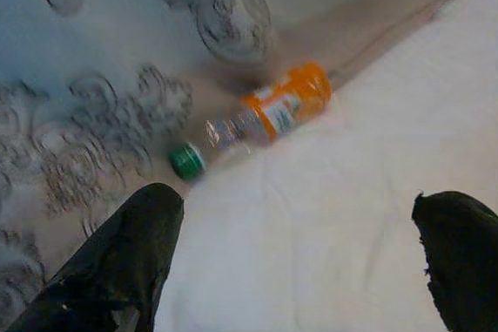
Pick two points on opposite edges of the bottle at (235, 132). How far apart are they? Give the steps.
Actual span ~ 18.6 cm
Edge pixels: (174, 169), (327, 78)
Span in the image = sqrt((327 - 174)**2 + (169 - 78)**2) = 178 px
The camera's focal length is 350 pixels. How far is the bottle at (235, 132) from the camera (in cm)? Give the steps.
Distance = focal length * actual span / span in the image = 350 * 18.6 / 178 = 36.6 cm
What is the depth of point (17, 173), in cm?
21.1
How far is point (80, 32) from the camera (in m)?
0.23
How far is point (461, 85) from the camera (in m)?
0.41
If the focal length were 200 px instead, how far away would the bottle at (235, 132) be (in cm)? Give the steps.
Distance = focal length * actual span / span in the image = 200 * 18.6 / 178 = 20.9 cm
